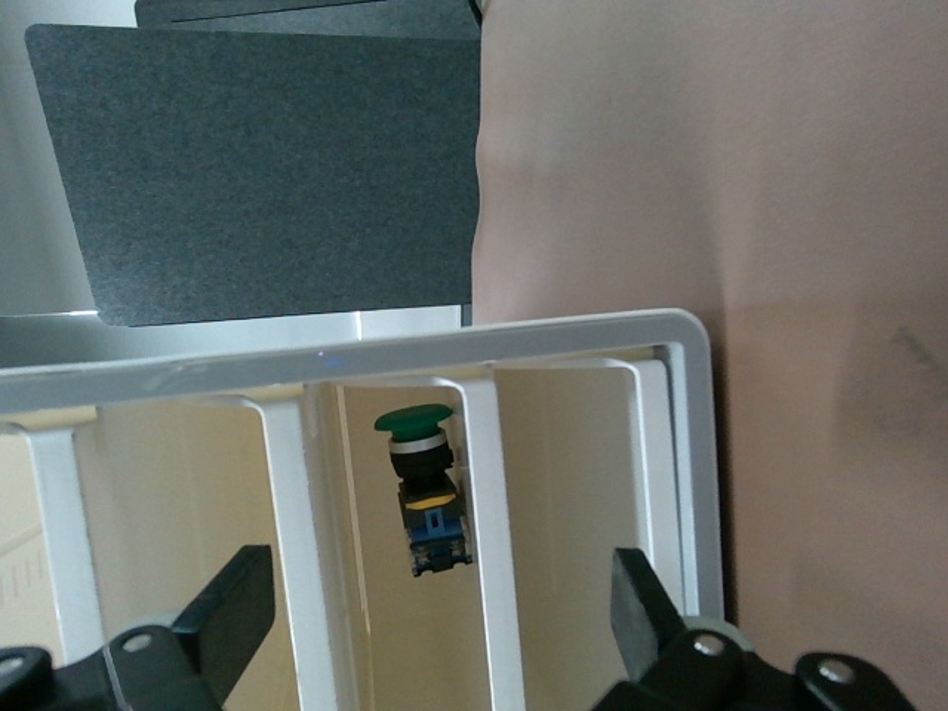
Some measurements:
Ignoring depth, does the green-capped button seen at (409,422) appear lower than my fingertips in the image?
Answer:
No.
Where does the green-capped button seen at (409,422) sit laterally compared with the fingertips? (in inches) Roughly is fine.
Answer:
Lining my fingers up with the green-capped button seen at (409,422) takes a sideways move of 1 in to the left.
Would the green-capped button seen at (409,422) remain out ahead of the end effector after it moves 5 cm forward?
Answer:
Yes.
